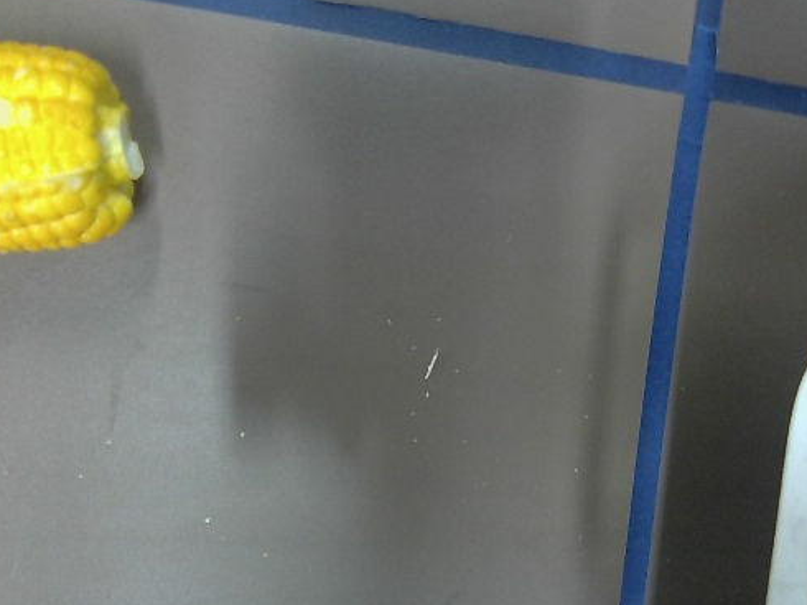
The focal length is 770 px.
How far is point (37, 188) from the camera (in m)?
0.218
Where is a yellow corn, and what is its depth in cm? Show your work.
Location: (40, 142)
Endpoints: (49, 46), (49, 249)
Size in pixels = 249 - 46 = 203 px
True size ~ 5.8 cm
Distance from the camera = focal length * true size / size in pixels = 770 * 5.8 / 203 = 22.0 cm
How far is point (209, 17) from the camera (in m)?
0.234
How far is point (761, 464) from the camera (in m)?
0.310
